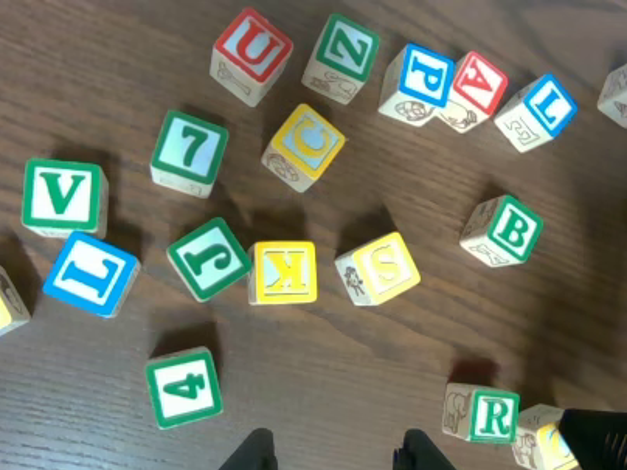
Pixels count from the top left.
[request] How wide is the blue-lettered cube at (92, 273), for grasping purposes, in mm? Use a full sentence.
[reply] For the blue-lettered cube at (92, 273), the width is 32mm.
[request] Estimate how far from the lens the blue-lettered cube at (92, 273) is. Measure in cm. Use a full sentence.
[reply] The distance between the lens and the blue-lettered cube at (92, 273) is 22.1cm.
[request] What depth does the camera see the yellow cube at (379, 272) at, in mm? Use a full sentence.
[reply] The yellow cube at (379, 272) is at a depth of 263mm.
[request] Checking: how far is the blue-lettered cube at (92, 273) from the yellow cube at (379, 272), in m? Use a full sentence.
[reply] Measured point to point, the blue-lettered cube at (92, 273) and the yellow cube at (379, 272) are 0.136m apart.
